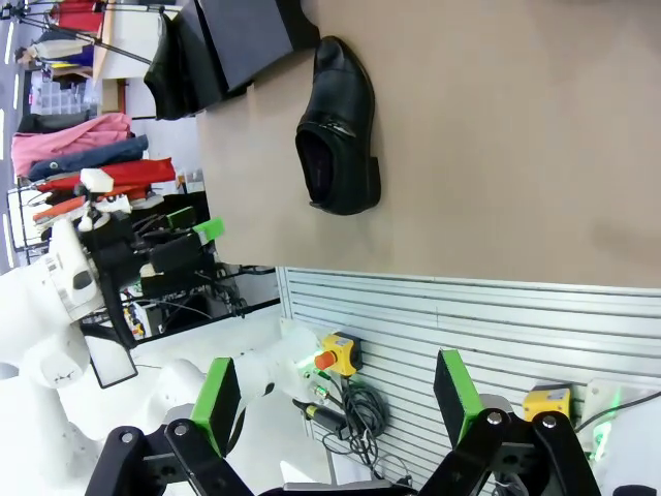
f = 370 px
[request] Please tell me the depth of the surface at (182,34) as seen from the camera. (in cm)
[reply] 69.3 cm.
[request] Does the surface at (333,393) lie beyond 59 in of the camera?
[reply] No.
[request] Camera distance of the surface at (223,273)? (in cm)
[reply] 305.8 cm.
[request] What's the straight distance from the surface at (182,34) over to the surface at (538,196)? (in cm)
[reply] 78.2 cm.
